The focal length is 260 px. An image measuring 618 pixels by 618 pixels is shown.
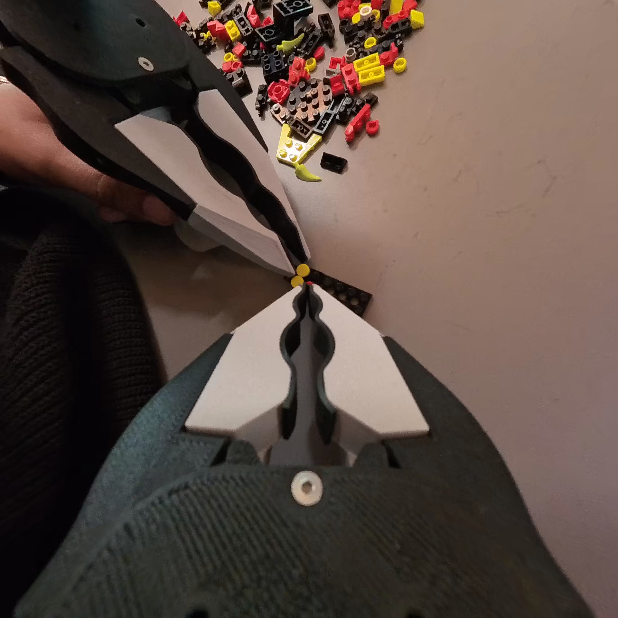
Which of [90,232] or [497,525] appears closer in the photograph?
[497,525]

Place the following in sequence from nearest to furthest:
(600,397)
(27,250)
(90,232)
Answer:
(600,397)
(27,250)
(90,232)

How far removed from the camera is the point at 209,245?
15.8cm

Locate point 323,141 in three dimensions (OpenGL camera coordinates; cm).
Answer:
(1.0, 11.4, -17.7)

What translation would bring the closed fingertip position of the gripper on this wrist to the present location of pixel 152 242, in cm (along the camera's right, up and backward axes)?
(-12.2, 3.7, -4.9)

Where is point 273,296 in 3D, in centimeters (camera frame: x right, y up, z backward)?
(-2.4, 0.8, -17.2)

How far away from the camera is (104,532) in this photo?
0.155 feet

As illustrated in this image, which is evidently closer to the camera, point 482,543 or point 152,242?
point 482,543

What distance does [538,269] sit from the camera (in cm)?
13.8

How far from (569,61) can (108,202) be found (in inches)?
10.43

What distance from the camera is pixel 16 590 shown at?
0.12 m

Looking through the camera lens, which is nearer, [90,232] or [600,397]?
[600,397]

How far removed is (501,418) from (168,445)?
0.503 ft

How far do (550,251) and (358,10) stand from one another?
0.20 m

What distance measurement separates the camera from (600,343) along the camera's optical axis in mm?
127

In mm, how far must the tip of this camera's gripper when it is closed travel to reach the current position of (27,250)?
188

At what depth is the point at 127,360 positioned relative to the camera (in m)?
0.17

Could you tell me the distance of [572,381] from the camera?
0.13 metres

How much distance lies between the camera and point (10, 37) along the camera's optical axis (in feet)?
0.30

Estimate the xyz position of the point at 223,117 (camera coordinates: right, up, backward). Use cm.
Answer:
(-4.5, 10.1, -13.7)

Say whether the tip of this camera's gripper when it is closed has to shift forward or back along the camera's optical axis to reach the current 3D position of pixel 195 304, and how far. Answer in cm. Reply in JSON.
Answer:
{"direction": "forward", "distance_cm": 3.3}

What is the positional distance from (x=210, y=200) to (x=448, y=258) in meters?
0.13

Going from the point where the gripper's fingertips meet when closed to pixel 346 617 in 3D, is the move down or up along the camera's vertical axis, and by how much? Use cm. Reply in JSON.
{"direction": "down", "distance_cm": 5.8}

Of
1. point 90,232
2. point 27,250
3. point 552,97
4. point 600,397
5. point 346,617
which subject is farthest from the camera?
point 90,232

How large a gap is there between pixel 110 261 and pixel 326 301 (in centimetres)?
17.3

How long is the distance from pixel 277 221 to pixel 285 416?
0.11 meters

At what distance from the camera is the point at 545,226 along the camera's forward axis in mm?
139
